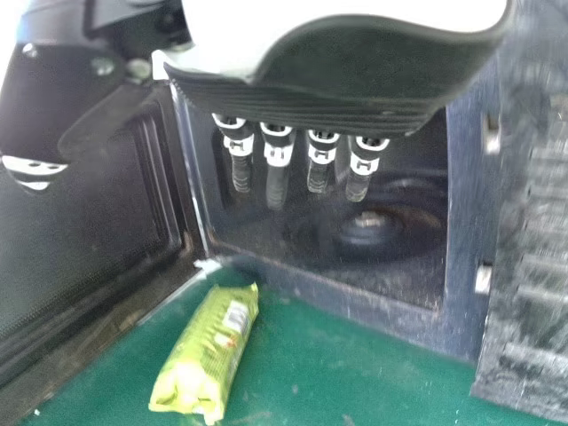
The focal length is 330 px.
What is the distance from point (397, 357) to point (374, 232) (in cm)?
16.9

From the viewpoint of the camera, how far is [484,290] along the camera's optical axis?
187 mm

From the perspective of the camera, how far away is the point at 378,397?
0.21 meters

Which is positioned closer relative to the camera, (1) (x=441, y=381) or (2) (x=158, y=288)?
(1) (x=441, y=381)

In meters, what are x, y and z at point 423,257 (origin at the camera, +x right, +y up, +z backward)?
(0.129, -0.067, -0.310)

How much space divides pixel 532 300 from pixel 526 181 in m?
0.07

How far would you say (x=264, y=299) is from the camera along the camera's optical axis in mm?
353

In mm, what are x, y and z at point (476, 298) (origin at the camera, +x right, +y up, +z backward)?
(122, -73, -193)

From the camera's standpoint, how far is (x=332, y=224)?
42.7 cm

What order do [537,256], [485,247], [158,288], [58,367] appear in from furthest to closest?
1. [158,288]
2. [58,367]
3. [485,247]
4. [537,256]

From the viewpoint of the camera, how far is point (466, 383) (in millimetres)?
198

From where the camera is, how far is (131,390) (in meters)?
0.23

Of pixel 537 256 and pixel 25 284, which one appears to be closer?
pixel 537 256

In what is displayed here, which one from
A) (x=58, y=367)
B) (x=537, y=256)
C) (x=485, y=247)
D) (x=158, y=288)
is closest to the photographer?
(x=537, y=256)

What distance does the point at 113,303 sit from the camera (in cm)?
30.0

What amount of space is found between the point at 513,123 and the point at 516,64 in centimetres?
2.8

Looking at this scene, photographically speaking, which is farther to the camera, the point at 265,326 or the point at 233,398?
the point at 265,326

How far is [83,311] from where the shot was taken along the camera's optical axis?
271mm

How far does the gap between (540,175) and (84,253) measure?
14.47 inches

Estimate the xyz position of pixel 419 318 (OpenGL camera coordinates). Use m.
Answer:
(0.097, -0.099, -0.233)

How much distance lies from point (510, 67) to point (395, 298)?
198mm

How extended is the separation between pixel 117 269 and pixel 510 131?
14.31 inches

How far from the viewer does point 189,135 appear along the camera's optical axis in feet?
1.26
